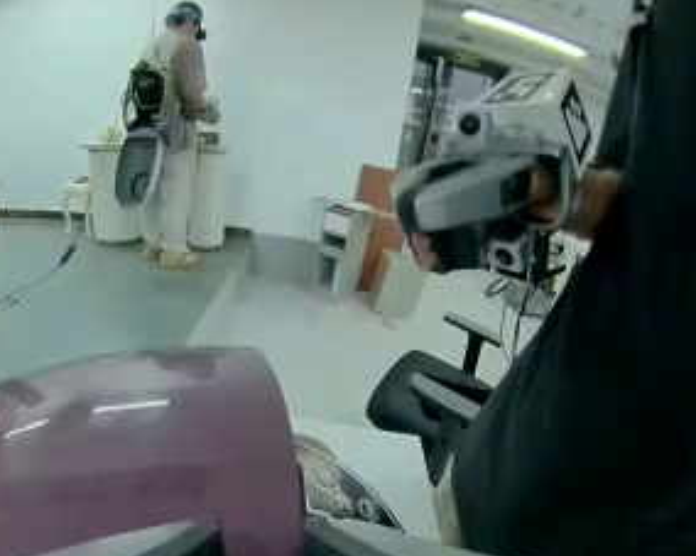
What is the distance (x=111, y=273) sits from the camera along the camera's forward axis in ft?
6.610

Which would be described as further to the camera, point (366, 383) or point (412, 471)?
point (366, 383)

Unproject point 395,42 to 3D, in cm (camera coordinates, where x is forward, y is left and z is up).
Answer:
(262.1, -40.6, 172.2)

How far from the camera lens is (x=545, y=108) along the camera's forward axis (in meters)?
0.258

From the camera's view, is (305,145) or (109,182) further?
(305,145)

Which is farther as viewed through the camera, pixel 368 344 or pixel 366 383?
pixel 368 344

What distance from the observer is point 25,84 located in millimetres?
2319

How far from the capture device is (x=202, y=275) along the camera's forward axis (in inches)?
88.58

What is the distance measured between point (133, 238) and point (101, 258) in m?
0.393

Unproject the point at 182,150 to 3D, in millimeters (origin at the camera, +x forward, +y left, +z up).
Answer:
(2089, 968, 813)

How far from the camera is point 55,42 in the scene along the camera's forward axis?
225.8 centimetres

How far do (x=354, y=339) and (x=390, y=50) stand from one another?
2.101m

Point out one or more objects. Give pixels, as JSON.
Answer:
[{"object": "purple lid", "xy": [74, 456]}]

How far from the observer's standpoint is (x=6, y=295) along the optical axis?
4.893ft

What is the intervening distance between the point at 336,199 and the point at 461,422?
2289 mm

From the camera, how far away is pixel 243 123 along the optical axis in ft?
8.900

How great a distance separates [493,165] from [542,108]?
58 millimetres

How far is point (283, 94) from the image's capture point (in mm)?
2670
